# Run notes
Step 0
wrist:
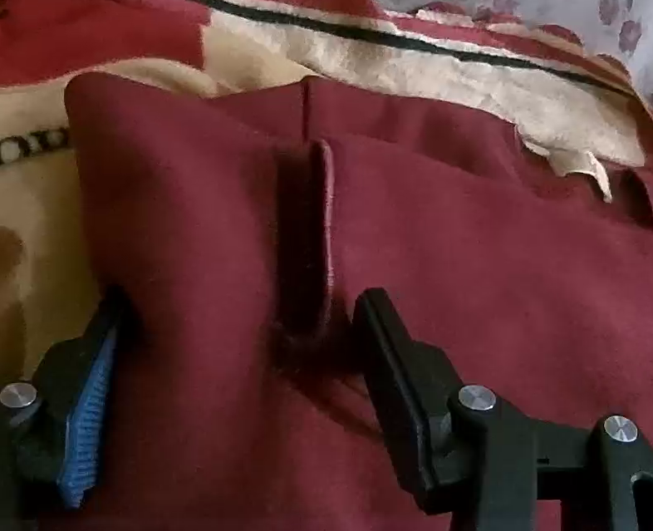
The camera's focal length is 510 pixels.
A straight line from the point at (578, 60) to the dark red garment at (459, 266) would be 18cm long.
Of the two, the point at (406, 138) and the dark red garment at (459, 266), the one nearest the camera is the dark red garment at (459, 266).
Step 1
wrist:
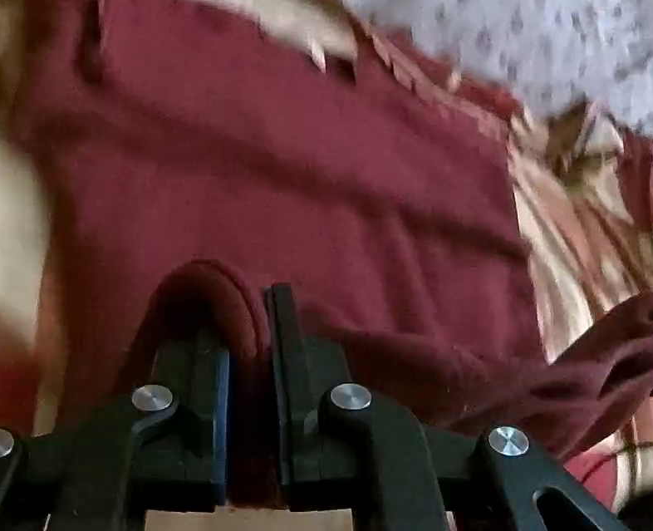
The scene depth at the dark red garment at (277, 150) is 30cm.
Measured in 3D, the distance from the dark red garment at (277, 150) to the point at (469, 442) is 24cm.
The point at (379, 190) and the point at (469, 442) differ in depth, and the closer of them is the point at (469, 442).
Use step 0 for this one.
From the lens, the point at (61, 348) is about 9cm away.
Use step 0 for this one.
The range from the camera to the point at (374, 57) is 23cm.
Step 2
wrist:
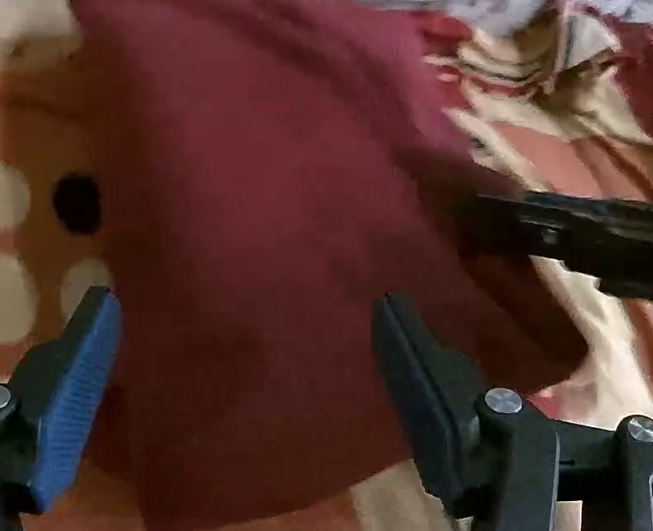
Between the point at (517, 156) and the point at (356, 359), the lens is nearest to the point at (356, 359).
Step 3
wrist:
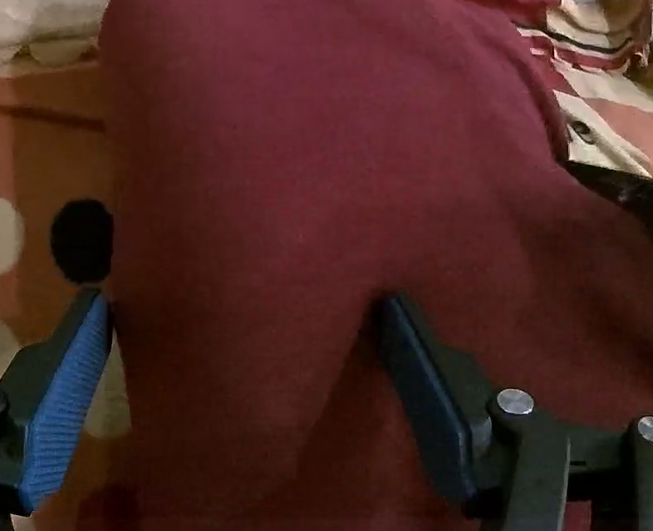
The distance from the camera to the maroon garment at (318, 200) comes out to 13cm.
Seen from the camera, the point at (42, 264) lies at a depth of 15cm.
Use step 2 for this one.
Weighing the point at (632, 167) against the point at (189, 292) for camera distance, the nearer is the point at (189, 292).
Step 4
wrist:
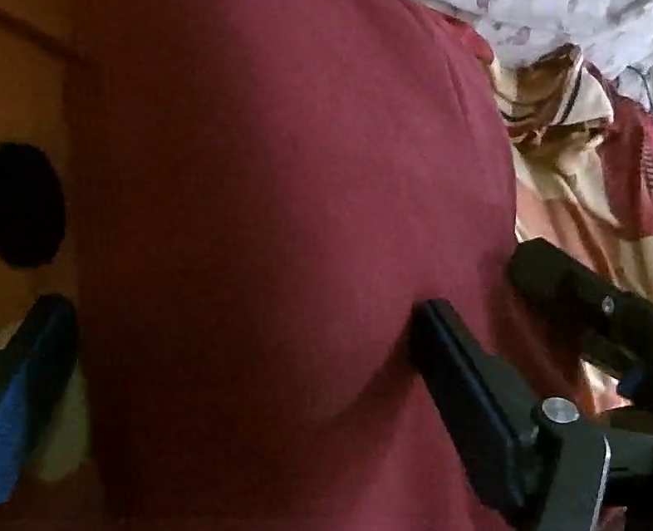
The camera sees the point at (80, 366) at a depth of 11cm.
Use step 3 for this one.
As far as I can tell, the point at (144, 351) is 12cm from the camera.
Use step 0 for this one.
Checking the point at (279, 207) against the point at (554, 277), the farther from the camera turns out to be the point at (554, 277).
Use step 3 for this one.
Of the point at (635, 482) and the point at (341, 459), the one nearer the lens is the point at (635, 482).
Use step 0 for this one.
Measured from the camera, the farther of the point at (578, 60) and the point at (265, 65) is the point at (578, 60).
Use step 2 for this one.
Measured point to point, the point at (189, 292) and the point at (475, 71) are 39cm apart.
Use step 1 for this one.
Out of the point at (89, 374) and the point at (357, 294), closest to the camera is the point at (89, 374).
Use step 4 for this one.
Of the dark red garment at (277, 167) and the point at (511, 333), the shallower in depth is the dark red garment at (277, 167).
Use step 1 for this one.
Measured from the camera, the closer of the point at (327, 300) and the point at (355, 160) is the point at (327, 300).
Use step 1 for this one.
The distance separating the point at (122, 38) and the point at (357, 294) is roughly 20cm.
